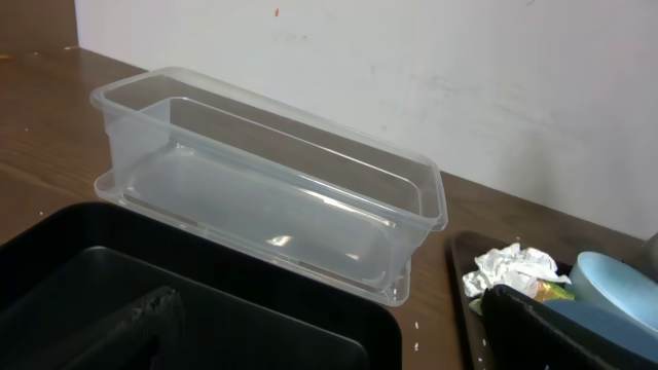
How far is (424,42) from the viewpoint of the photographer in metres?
0.521

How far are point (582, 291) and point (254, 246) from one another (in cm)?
36.0

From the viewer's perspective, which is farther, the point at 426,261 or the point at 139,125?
the point at 426,261

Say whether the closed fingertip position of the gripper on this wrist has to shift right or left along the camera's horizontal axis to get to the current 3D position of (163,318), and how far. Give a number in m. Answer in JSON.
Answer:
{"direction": "left", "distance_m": 0.044}

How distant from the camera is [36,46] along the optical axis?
53.9 cm

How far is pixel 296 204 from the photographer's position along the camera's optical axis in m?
0.304

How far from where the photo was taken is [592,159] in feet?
1.882

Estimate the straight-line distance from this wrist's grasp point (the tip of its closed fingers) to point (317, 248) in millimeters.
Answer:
234

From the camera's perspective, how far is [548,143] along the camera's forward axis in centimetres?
57.0

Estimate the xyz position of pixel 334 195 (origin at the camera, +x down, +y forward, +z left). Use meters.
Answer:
(0.008, 0.282, -0.003)

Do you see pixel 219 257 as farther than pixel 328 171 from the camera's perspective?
No

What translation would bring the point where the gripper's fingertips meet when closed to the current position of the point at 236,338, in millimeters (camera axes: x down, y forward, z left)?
(81, 153, 69)

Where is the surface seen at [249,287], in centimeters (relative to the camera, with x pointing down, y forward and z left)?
(8.2, 27.1, 6.6)

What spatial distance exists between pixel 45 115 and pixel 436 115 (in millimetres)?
562

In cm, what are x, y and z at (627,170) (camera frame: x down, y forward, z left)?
(-2.8, 57.5, -51.7)

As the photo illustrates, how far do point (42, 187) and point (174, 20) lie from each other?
1.216 ft

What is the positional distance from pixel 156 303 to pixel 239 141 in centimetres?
34.5

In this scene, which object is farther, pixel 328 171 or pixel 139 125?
pixel 328 171

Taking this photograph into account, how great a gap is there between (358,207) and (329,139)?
0.135 m

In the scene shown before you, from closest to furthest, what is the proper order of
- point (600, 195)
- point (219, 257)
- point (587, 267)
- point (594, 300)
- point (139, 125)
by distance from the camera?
point (219, 257) < point (139, 125) < point (594, 300) < point (587, 267) < point (600, 195)

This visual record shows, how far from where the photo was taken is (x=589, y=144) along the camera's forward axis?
56.2cm

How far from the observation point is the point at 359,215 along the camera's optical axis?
29.5 cm

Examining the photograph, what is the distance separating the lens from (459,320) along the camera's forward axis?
0.329 meters

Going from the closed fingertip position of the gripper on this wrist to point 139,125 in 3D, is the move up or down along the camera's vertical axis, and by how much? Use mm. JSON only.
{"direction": "up", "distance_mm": 89}

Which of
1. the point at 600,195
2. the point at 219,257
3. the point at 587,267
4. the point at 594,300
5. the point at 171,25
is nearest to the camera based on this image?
the point at 219,257

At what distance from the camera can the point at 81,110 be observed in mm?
446

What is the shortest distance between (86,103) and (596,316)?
2.174 feet
